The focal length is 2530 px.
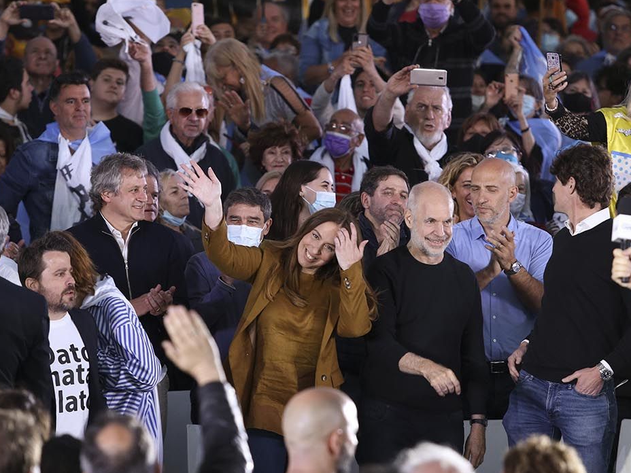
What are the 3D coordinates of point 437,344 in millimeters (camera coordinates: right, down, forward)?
(540, 476, 11187)

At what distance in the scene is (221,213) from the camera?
1070 cm

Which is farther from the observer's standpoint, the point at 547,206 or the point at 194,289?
the point at 547,206

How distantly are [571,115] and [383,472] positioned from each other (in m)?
7.42

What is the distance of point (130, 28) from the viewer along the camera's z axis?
55.1 ft

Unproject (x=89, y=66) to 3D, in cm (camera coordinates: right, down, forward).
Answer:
(-168, -127, 1884)

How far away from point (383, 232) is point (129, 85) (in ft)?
15.3

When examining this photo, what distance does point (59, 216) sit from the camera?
14.3 m

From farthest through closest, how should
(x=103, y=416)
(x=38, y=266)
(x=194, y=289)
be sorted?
1. (x=194, y=289)
2. (x=38, y=266)
3. (x=103, y=416)

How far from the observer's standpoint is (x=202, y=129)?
15273 millimetres

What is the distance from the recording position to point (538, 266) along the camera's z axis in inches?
494

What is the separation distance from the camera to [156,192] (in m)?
13.2

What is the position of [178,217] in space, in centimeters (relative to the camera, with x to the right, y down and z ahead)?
(-77, -11, 1431)

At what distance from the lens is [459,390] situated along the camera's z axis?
1082cm

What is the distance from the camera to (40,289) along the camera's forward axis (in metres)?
10.6

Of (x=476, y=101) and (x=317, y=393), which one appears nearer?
(x=317, y=393)

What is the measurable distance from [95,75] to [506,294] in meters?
4.76

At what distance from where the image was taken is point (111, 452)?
6540 mm

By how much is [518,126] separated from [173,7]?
15.0ft

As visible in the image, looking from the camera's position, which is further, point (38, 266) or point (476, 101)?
point (476, 101)

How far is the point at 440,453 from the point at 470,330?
485 centimetres

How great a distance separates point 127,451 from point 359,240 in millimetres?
4790

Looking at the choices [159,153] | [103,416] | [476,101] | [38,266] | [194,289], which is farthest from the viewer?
[476,101]
